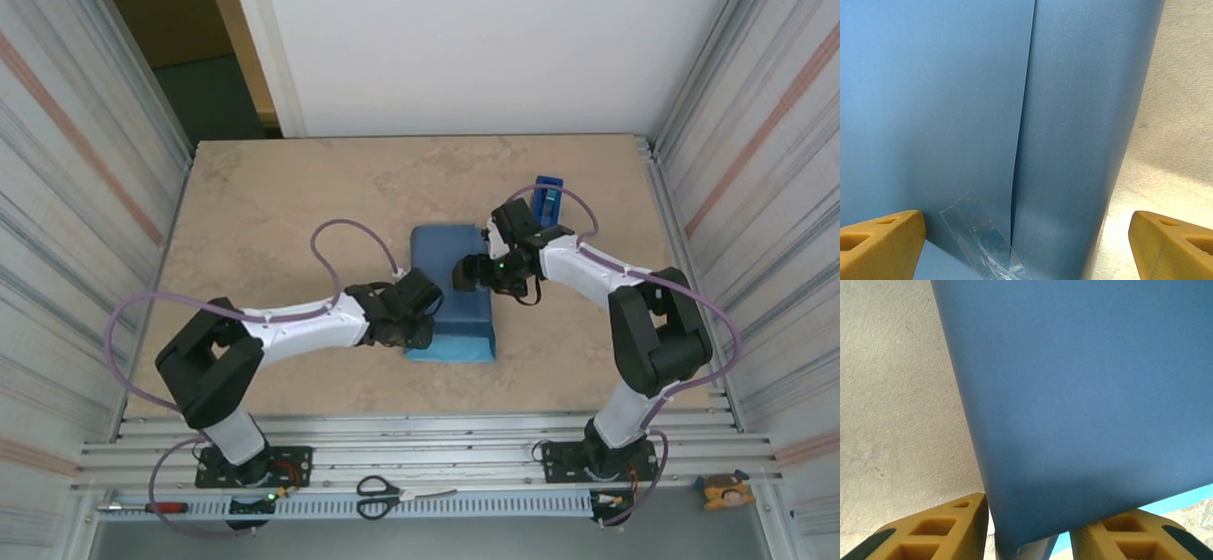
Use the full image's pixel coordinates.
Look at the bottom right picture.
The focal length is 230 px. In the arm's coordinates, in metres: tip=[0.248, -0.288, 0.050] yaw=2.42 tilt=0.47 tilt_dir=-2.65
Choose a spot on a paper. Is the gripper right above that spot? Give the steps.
Paper: at (1073, 396)
Where the gripper would land: (1026, 501)
Gap right in the image ≈ 0.008 m
Gap up in the image ≈ 0.041 m
Image right, in the arm's axes = (cos(yaw), sin(yaw)) = (cos(2.42), sin(2.42)) = (-0.751, 0.661)
Image up, in the arm's axes = (-sin(yaw), cos(yaw)) = (-0.661, -0.751)
Move = gap right × image right + gap up × image up = 0.008 × (-0.751, 0.661) + 0.041 × (-0.661, -0.751) = (-0.033, -0.026) m
Goal = tip + move = (0.248, -0.288) + (-0.033, -0.026) = (0.215, -0.314) m
Length of the move = √((-0.033)² + (-0.026)²) = 0.042 m
Lined up (within 0.02 m)? 0.042 ≥ 0.02, so no
